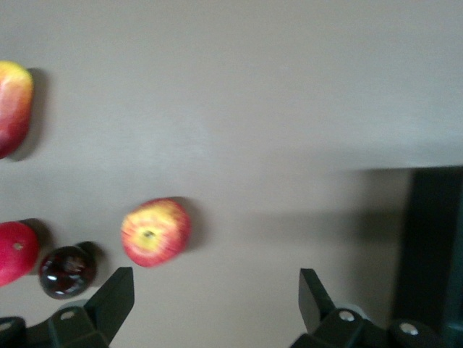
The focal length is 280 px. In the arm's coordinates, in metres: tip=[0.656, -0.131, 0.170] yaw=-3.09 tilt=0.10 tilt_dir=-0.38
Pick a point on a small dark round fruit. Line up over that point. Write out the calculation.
Small dark round fruit: pixel (66, 271)
Going straight down, the gripper lands at: (238, 222)
Offset right in the picture ~ -0.191 m
Offset up in the picture ~ -0.046 m
Picture right, in the arm's axes = (cos(yaw), sin(yaw)) = (cos(-3.09), sin(-3.09)) = (-0.999, -0.052)
Picture up, in the arm's axes = (-sin(yaw), cos(yaw)) = (0.052, -0.999)
Move = offset right * picture right + offset up * picture up = -0.191 * (-0.999, -0.052) + (-0.046) * (0.052, -0.999) = (0.188, 0.056) m
New position = tip + move = (0.656, -0.131) + (0.188, 0.056) = (0.844, -0.075) m
Length of the move = sqrt(0.188**2 + 0.056**2) = 0.196 m
Lined up already (within 0.02 m)? 0.196 >= 0.02, so no
